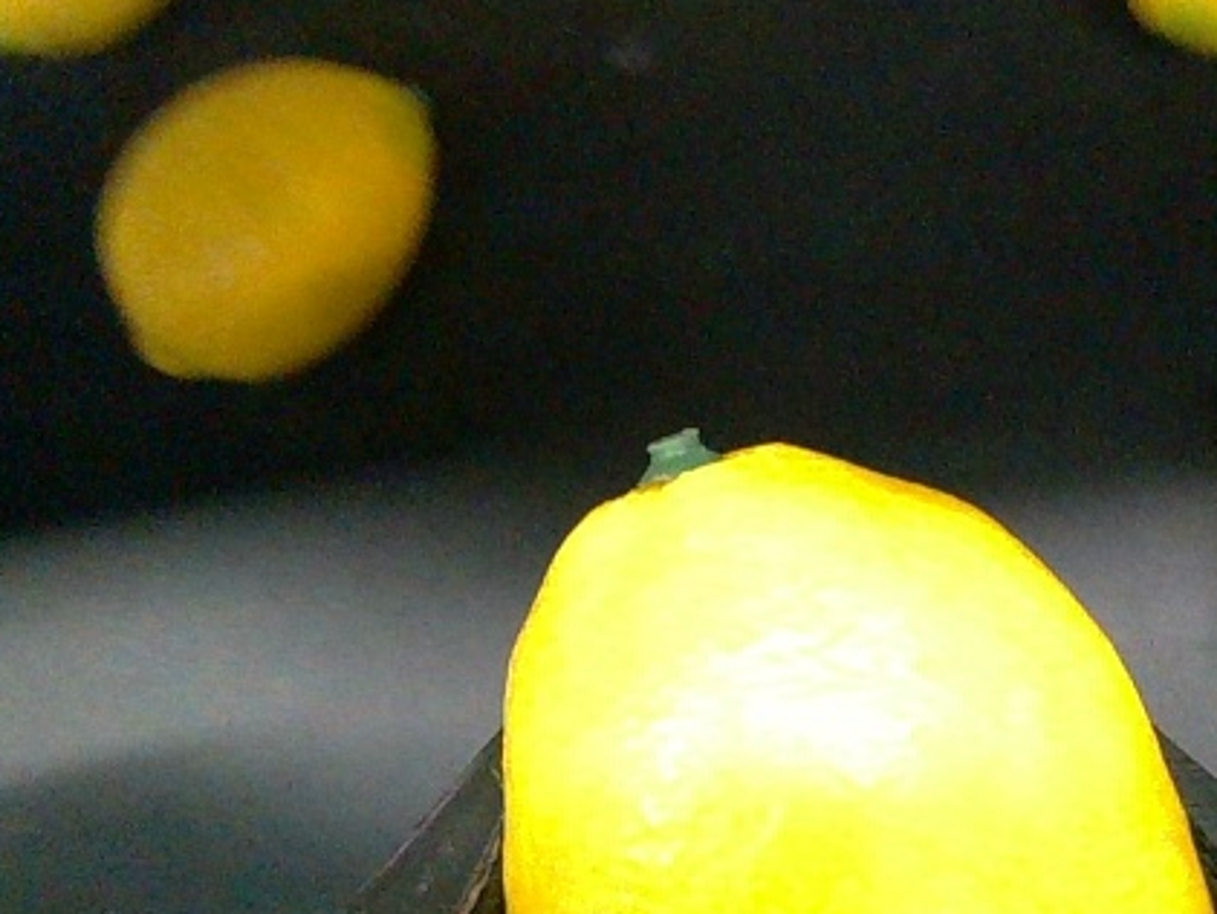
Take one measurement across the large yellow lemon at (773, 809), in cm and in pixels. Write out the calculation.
Real size ≈ 4.5 cm
Edges: (504, 809), (1180, 809)
Size in the image = 1180 - 504 = 676 px
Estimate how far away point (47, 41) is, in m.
0.32
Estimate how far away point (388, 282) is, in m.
0.29
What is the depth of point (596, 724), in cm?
7.3
